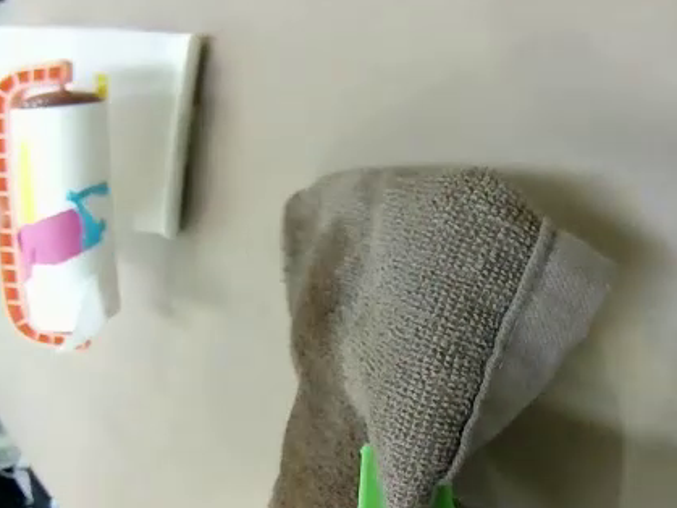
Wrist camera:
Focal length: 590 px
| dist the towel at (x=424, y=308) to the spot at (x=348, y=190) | 60 mm. |
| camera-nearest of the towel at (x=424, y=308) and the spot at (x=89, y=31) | The towel at (x=424, y=308). |
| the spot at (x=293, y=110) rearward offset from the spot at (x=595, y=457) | 86 mm. |
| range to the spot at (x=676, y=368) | 149 mm. |
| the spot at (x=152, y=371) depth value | 349 mm. |
